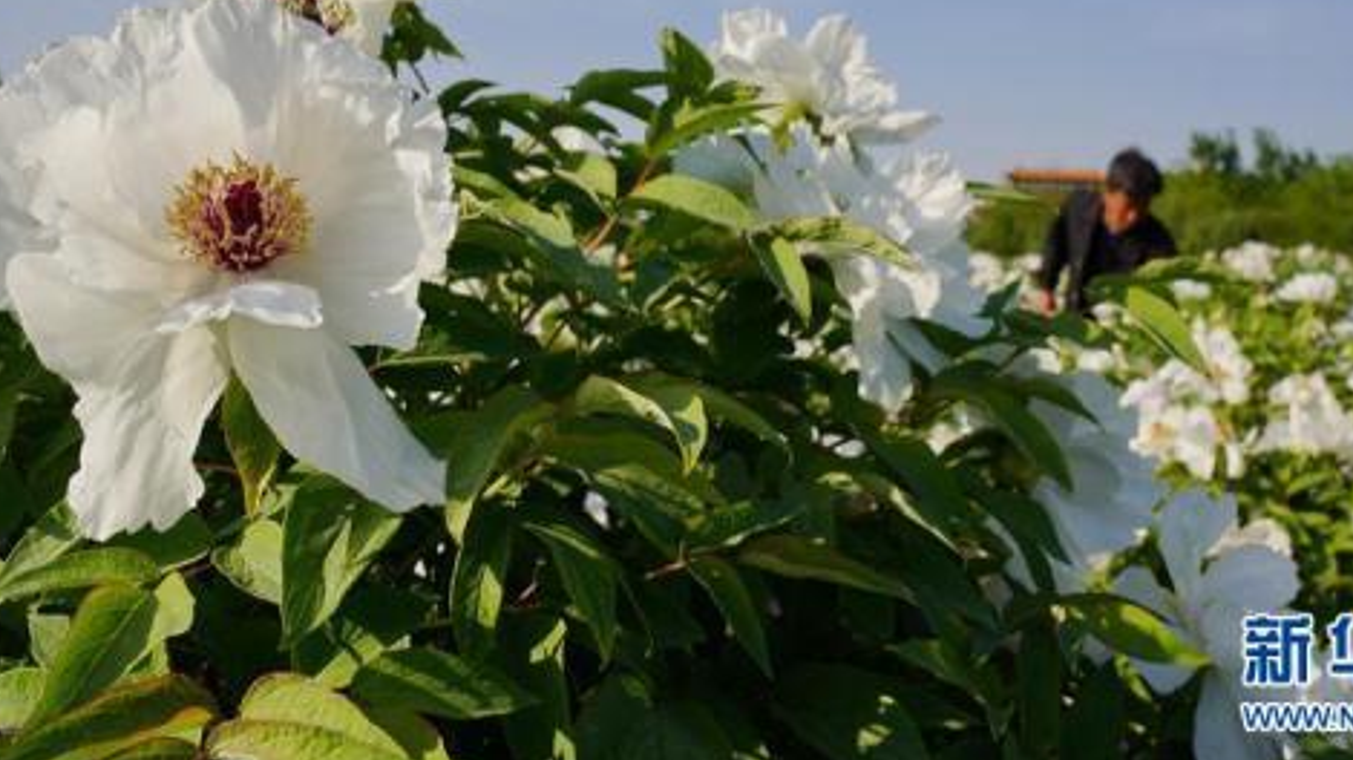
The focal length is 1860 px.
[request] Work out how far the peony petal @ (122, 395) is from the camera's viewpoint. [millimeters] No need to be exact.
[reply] 619 millimeters
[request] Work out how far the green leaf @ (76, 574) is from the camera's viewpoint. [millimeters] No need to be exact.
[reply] 645 millimeters
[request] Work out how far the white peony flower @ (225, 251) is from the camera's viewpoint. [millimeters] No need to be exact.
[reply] 644 millimeters
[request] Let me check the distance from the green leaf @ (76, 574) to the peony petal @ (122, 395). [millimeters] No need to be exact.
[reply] 73 millimeters
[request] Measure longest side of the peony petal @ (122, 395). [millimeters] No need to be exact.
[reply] 96 millimeters
